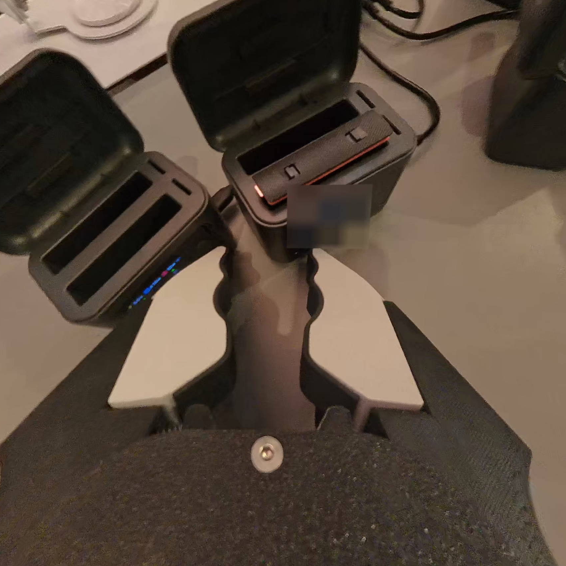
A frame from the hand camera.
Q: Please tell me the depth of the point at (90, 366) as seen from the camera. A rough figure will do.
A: Estimated at 7 centimeters.
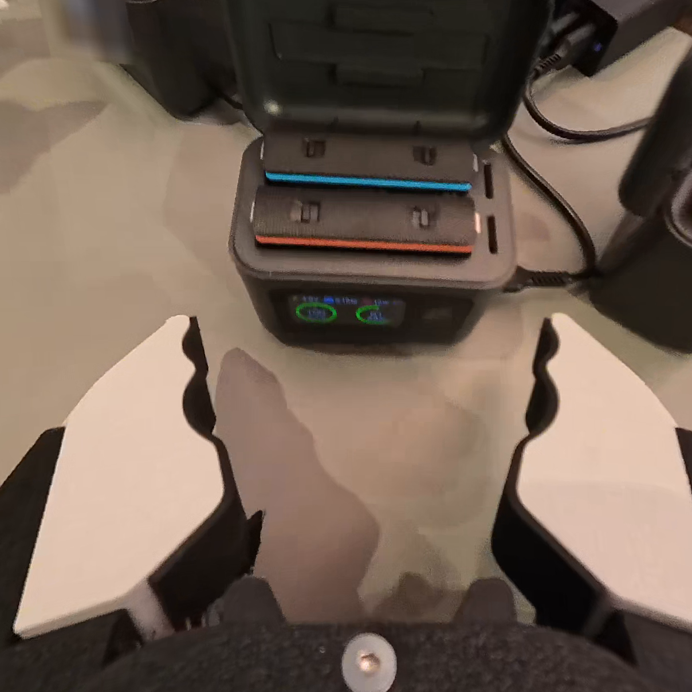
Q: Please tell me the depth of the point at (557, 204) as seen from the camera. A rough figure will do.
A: Estimated at 18 centimeters.
